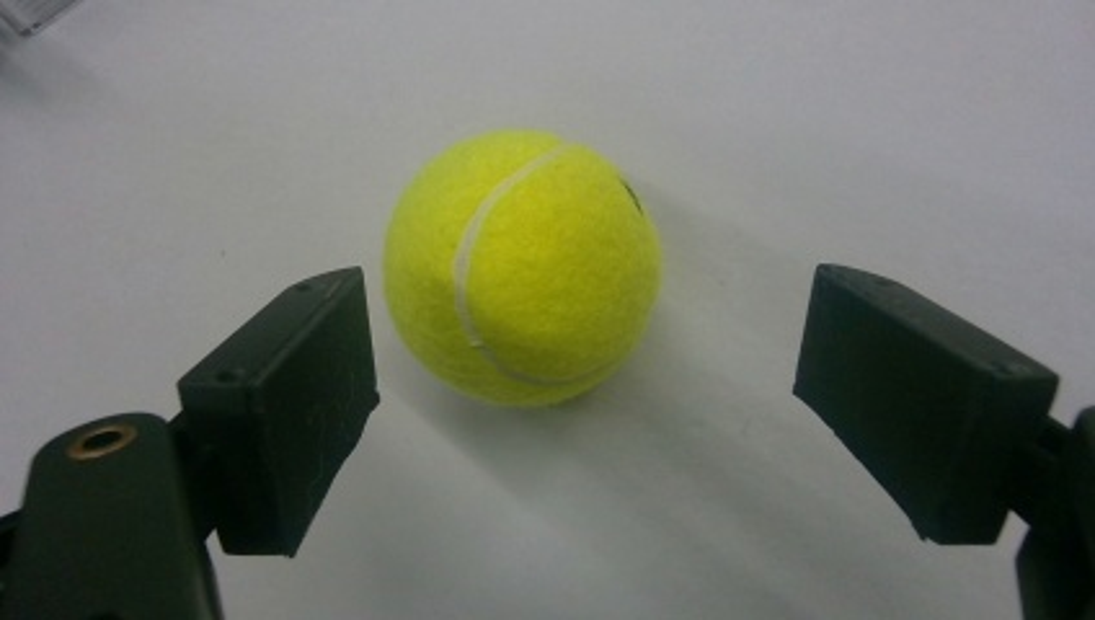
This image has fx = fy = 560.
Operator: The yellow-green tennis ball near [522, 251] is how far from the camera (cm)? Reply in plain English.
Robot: Its depth is about 10.6 cm.
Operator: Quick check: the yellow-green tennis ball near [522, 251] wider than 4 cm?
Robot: Yes
